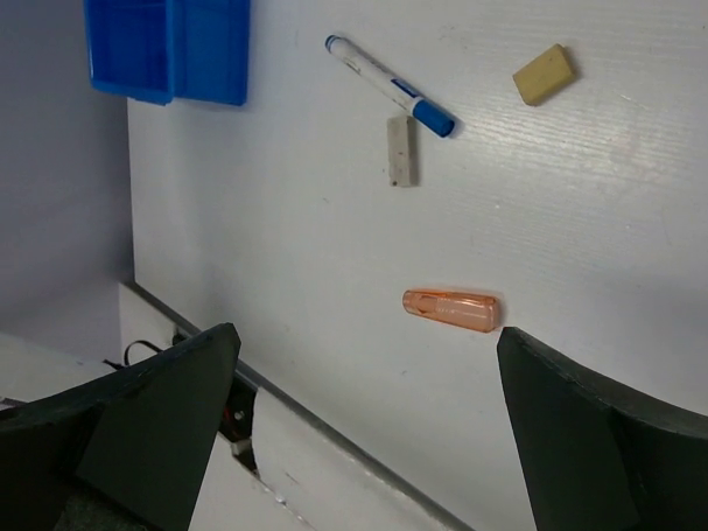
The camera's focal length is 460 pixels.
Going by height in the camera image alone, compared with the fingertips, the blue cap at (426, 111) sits higher.
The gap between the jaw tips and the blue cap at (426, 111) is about 9.4 inches.
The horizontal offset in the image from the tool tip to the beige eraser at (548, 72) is 4.2 inches to the right.
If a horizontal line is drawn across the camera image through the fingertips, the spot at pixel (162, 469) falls below it.
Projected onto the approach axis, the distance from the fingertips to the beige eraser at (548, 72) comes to 7.7 inches.
